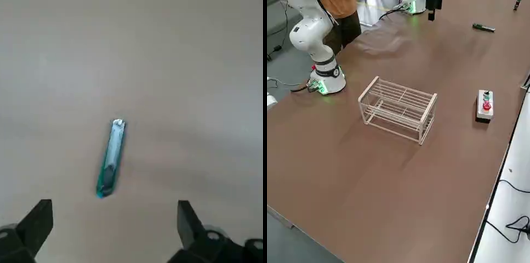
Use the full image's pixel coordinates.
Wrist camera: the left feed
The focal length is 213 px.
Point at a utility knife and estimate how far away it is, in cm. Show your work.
Position in the image: (110, 159)
Edges: (103, 198), (122, 119)
Apparent size = sqrt((122 - 103)^2 + (198 - 119)^2) = 81 px
Real size ≈ 17.3 cm
Distance = focal length * real size / apparent size = 213 * 17.3 / 81 = 45.5 cm
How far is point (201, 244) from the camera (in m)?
0.09
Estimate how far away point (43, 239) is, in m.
0.13
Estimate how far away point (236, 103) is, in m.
0.42
